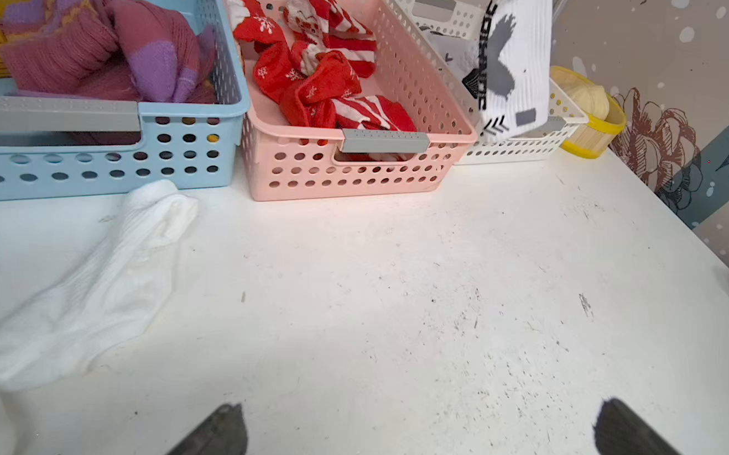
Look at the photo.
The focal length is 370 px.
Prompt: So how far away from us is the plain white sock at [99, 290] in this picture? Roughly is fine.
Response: 0.24 m

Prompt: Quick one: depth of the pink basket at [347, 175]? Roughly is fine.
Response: 0.34 m

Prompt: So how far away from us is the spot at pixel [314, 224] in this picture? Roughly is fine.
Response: 0.34 m

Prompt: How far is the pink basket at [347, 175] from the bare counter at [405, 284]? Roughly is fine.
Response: 0.10 m

